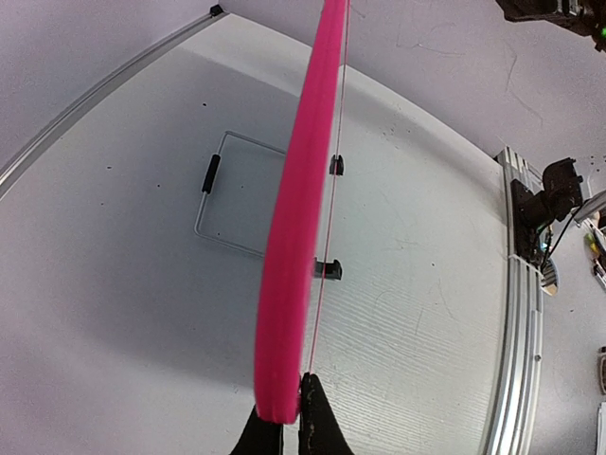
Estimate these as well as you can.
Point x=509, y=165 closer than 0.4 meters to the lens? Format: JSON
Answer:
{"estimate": false}
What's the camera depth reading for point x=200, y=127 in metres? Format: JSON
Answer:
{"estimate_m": 0.42}
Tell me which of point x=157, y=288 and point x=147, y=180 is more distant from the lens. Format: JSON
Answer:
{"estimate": "point x=147, y=180"}
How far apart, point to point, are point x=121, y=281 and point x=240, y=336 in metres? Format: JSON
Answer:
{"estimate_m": 0.13}
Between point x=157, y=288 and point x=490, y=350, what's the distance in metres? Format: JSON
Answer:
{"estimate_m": 0.45}
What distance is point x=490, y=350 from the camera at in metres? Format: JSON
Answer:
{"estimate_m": 0.38}
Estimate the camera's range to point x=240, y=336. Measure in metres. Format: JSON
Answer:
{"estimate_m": 0.31}
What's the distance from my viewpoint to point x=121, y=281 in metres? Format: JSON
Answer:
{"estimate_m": 0.29}
